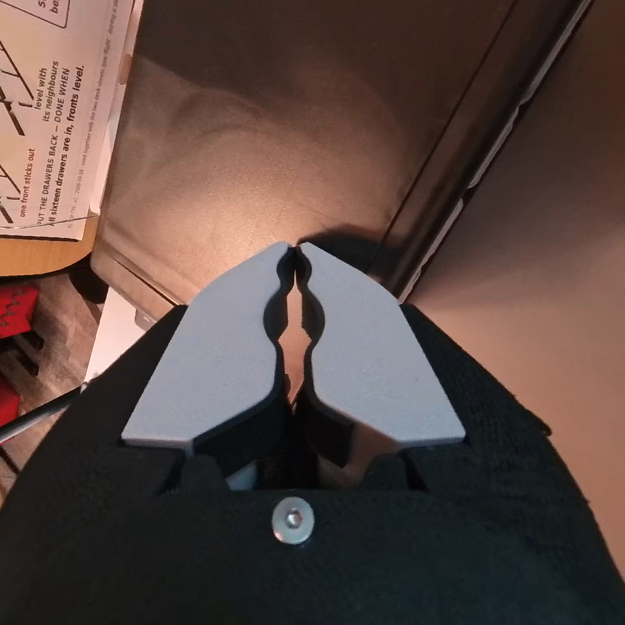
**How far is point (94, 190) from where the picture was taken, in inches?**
10.0 inches

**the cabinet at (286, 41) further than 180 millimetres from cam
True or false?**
false

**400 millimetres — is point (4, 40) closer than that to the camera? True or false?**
true

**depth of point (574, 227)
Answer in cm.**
28.0 centimetres

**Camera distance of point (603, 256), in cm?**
27.9 centimetres

